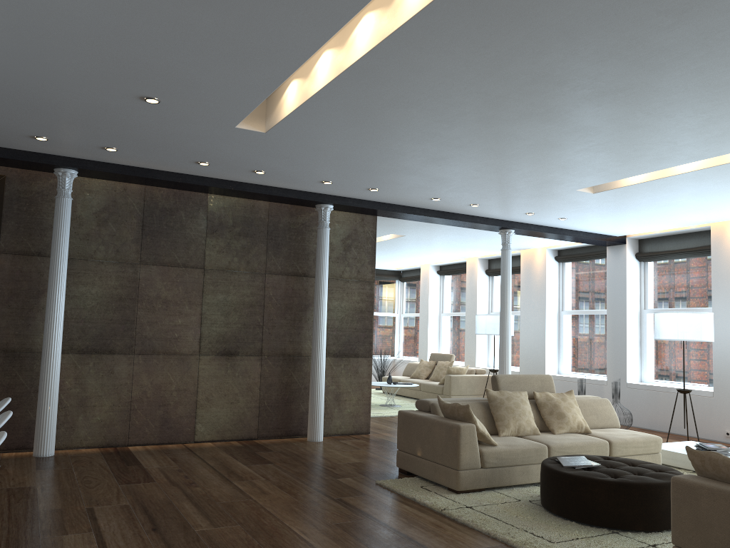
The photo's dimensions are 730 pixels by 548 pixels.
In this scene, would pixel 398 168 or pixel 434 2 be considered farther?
pixel 398 168

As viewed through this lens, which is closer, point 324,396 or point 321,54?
point 321,54

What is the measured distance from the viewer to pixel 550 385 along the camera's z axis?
22.0ft

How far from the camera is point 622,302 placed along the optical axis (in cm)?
1021

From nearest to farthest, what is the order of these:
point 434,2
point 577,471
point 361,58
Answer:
point 434,2
point 361,58
point 577,471

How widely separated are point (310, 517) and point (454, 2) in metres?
3.48

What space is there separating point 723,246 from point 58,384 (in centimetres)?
857

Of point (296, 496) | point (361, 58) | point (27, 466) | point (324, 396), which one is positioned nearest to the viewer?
point (361, 58)

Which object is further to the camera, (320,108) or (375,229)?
(375,229)

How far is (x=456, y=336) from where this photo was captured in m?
14.6

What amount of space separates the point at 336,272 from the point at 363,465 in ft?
8.94

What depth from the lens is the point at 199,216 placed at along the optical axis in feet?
24.4

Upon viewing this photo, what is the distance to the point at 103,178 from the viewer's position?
6843mm

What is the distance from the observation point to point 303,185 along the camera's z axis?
7344mm

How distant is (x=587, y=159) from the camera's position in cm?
588

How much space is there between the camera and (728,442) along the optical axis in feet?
28.0

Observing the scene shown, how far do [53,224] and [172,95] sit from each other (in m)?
2.93

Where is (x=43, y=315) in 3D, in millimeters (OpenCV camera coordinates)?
(-3350, 435, 6595)

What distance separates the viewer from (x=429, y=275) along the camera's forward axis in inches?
599

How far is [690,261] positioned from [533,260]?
9.91ft

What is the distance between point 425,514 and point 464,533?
0.48 metres

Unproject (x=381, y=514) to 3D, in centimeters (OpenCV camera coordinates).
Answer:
(12, 177, 466)

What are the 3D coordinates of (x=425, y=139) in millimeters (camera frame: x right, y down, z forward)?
(524, -1156, 5440)
